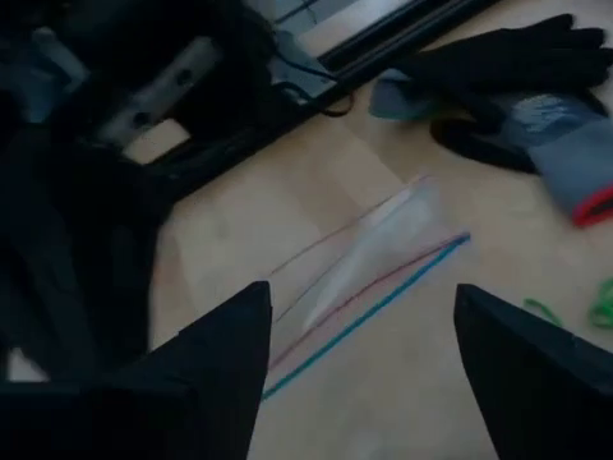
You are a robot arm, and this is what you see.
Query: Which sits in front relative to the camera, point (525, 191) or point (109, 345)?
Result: point (109, 345)
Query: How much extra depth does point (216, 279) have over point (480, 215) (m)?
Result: 0.067
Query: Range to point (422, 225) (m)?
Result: 0.333
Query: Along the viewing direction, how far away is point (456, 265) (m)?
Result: 0.301
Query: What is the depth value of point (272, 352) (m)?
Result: 0.318
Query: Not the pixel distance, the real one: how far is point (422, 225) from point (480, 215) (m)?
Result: 0.046
